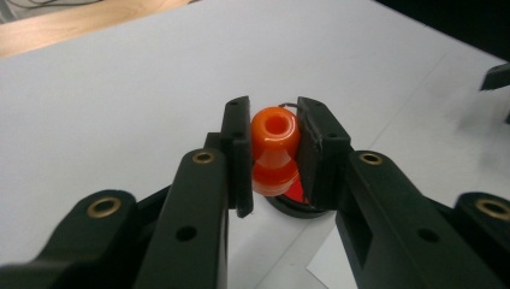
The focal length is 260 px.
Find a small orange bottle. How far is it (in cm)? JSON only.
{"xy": [274, 130], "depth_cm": 10.5}
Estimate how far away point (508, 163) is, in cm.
25.9
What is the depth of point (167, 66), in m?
0.266
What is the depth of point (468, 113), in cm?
29.9
